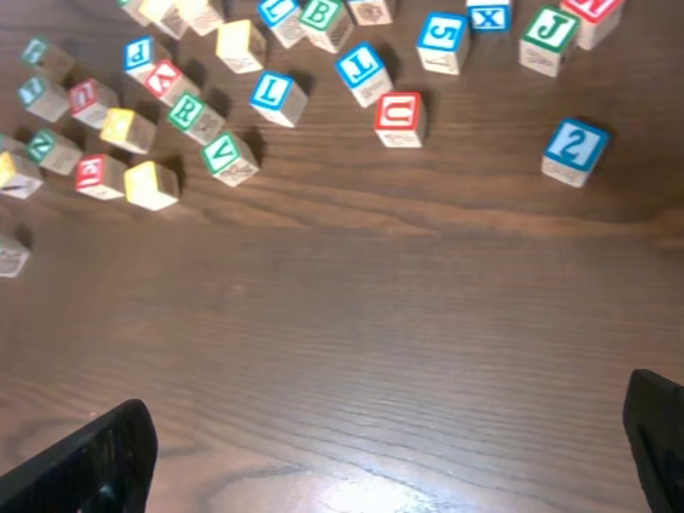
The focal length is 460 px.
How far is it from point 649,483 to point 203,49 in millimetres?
480

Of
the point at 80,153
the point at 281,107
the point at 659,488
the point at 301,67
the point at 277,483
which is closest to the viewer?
the point at 659,488

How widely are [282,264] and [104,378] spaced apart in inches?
7.64

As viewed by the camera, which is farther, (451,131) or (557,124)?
(451,131)

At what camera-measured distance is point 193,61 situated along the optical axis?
45.3 cm

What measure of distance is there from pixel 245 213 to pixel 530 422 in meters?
0.271

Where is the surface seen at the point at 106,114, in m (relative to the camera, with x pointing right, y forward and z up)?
(-0.228, 0.461, 0.138)

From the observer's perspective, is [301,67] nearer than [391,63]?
No

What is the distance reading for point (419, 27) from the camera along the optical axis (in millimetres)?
373

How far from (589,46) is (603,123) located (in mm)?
59

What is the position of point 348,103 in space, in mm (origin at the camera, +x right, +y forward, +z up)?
(6, 383, 127)

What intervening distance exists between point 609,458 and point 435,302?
144 mm

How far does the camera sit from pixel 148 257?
42.6cm

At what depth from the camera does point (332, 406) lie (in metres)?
0.340

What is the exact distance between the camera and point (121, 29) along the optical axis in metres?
0.497

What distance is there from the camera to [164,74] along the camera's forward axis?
0.420m

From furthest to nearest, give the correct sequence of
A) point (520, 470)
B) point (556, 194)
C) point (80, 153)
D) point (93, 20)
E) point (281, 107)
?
point (93, 20) > point (80, 153) > point (281, 107) > point (556, 194) > point (520, 470)

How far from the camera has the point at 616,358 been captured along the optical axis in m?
0.280

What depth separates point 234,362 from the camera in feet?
1.233

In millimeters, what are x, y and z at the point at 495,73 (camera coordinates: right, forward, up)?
(117, 343, 139)

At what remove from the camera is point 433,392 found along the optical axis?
1.038 ft

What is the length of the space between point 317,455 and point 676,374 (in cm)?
24.4

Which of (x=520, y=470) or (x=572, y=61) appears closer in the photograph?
(x=520, y=470)
